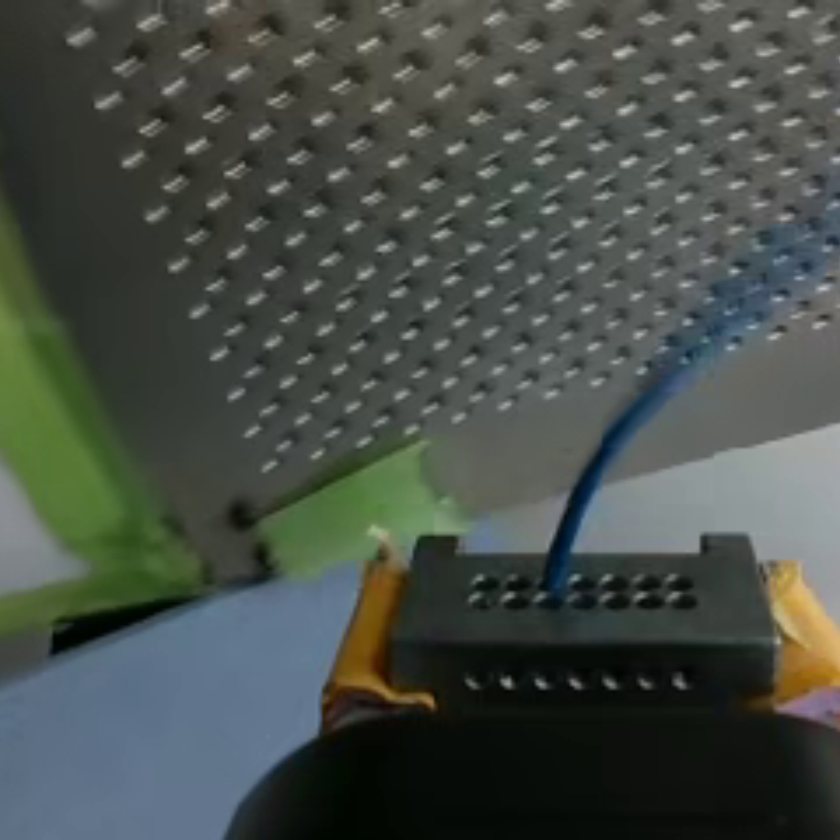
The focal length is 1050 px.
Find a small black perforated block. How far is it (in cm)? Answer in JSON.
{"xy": [656, 635], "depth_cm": 10.9}
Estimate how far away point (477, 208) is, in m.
0.376
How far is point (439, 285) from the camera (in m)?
0.394
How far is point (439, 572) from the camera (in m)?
0.120
